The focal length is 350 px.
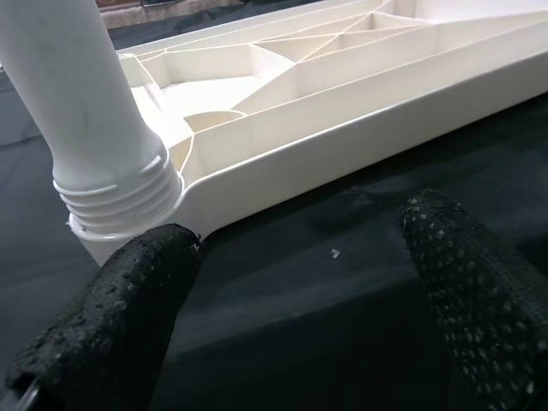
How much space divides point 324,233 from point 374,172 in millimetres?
54

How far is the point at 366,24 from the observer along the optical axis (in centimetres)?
35.8

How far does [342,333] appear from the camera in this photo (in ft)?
0.434

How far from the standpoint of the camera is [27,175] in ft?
0.828

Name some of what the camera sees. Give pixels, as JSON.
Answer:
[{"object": "screw thread", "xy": [112, 193]}]

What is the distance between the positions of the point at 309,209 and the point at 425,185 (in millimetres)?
62

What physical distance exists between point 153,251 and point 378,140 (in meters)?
0.150

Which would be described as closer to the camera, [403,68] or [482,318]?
[482,318]

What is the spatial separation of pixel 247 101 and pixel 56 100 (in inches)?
5.01

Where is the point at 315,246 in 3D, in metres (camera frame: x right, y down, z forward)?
(0.018, 0.020, 0.159)

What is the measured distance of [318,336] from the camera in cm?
13.2

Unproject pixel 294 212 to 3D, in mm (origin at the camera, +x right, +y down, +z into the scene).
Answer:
(9, 5, 178)

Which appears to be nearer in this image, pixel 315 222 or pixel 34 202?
pixel 315 222

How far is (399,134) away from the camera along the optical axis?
0.643 feet

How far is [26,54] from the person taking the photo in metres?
0.103

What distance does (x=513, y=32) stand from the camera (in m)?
0.229

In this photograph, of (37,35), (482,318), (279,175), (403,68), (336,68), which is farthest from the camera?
(336,68)

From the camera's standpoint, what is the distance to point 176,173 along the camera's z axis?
15.0cm
